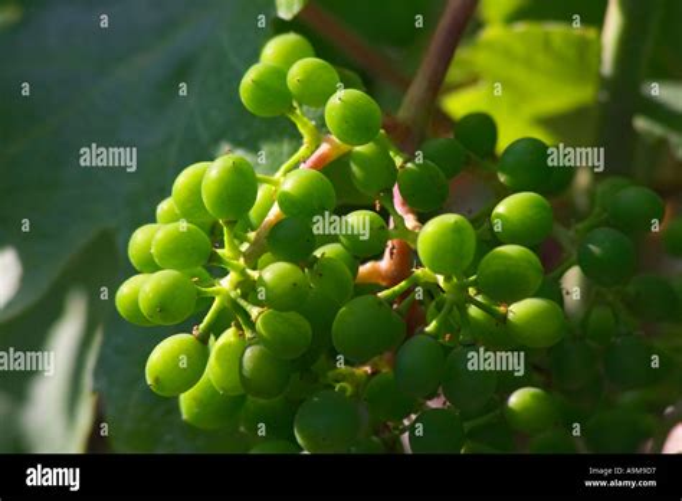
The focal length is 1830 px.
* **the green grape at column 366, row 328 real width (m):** 0.01
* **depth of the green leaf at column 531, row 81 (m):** 0.40
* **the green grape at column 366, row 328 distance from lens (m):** 0.28
